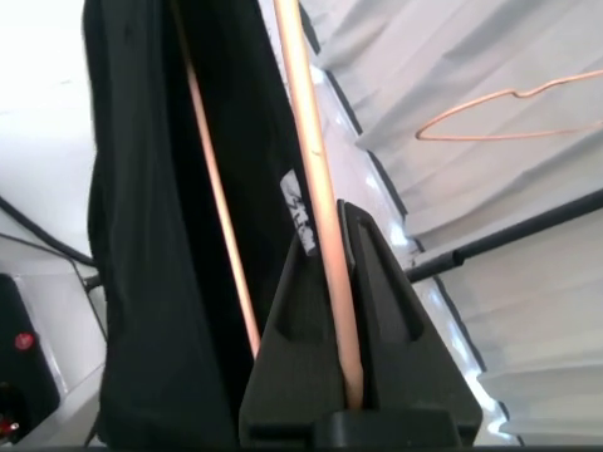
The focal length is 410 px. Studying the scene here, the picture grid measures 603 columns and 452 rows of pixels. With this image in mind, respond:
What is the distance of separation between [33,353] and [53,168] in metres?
0.56

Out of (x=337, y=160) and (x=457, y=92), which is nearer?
(x=457, y=92)

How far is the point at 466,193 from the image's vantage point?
1398 mm

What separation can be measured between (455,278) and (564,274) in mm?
392

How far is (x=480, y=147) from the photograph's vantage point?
4.385ft

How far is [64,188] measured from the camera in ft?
3.53

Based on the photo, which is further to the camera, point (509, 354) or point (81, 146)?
point (509, 354)

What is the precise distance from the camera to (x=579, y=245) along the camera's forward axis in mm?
1136

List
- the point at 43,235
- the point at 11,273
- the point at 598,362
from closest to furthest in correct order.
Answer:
the point at 11,273 < the point at 43,235 < the point at 598,362

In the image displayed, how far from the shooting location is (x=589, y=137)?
1054 mm

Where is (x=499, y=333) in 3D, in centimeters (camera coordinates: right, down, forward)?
(70.3, 38.2, 144.4)

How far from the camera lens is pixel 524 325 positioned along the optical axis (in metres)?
1.35

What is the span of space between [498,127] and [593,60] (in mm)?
297

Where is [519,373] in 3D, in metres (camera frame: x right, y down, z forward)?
(0.743, 0.503, 1.381)

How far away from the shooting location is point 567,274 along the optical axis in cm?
118.6

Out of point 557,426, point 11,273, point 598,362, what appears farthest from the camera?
point 557,426

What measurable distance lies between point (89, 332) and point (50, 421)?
15.6 centimetres

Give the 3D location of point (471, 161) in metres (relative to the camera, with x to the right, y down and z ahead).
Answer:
(0.574, -0.218, 1.374)

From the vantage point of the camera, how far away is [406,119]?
151.3cm

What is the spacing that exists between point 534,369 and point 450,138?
2.674 ft

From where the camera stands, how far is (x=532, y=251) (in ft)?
4.14

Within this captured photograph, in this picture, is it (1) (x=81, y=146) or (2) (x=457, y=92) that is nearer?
(1) (x=81, y=146)

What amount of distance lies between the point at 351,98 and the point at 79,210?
1127mm
